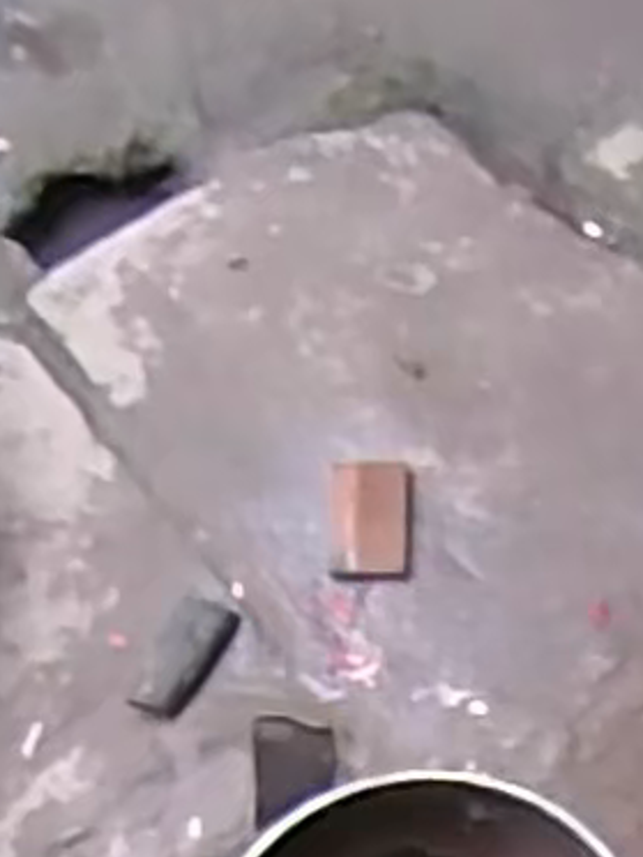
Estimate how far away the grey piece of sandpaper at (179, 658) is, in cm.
149.1
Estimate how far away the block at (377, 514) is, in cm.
154.3
